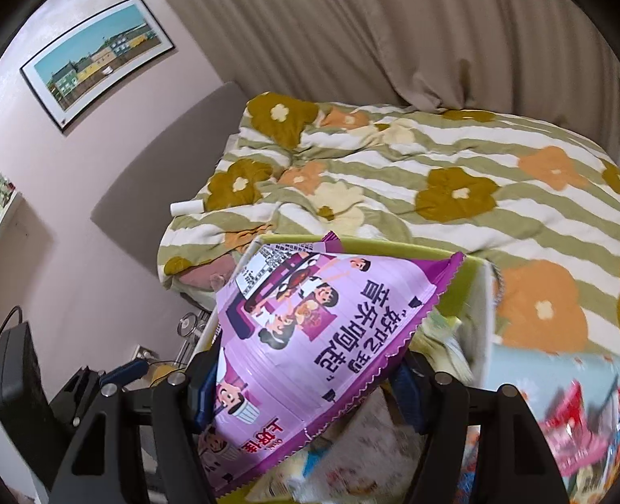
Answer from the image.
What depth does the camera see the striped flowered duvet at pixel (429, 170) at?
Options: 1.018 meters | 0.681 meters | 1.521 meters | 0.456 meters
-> 0.681 meters
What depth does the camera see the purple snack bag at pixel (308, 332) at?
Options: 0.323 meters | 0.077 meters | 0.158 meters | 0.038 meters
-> 0.077 meters
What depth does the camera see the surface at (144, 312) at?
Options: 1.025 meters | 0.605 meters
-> 1.025 meters
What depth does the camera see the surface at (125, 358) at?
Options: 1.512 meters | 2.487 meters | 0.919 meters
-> 0.919 meters
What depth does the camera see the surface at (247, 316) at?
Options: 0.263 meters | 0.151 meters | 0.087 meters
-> 0.087 meters
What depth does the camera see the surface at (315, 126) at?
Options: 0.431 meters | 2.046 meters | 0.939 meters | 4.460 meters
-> 0.939 meters
